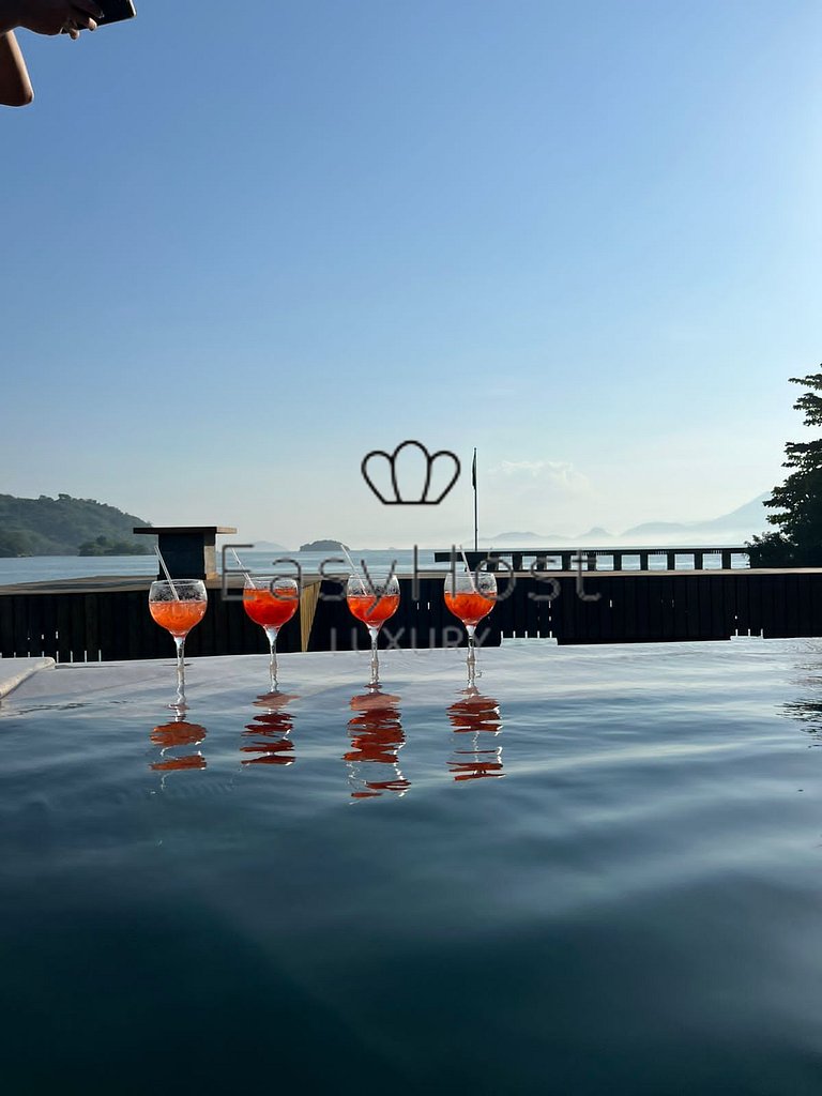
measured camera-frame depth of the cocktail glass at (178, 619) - 1.84m
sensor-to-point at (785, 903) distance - 1.56m
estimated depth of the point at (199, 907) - 1.56m
